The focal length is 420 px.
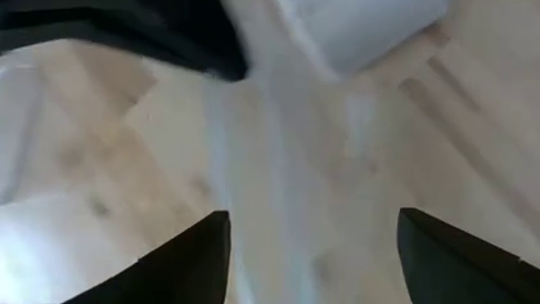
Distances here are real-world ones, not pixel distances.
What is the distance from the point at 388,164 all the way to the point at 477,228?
6.8 cm

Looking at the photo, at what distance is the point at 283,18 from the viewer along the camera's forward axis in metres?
0.290

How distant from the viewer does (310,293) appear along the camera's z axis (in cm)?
29.7

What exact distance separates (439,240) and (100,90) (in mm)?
320

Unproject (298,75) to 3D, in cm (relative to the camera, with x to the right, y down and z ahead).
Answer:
(2.0, -5.3, 29.0)

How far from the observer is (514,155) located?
24.9cm

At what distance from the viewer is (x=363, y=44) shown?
24.2cm

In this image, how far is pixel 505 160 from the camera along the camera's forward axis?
25.0 cm

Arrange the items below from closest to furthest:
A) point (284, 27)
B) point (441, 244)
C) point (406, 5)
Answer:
point (441, 244)
point (406, 5)
point (284, 27)

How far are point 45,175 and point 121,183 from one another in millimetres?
80

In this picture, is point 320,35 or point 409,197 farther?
point 409,197

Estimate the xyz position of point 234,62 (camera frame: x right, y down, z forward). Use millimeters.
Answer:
(-12, -31, 144)

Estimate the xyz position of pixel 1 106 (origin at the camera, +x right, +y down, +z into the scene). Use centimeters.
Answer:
(-24.3, -4.1, 38.0)

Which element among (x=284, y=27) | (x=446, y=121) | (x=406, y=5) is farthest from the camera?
(x=284, y=27)

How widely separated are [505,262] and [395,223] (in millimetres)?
208

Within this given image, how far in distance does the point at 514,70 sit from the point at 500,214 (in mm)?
88

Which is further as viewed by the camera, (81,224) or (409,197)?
(81,224)

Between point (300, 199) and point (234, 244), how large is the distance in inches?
2.48

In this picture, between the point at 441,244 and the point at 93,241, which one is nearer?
the point at 441,244

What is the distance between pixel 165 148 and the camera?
1.077ft

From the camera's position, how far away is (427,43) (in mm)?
261

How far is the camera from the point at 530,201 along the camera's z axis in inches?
9.75

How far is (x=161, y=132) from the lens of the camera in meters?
0.329
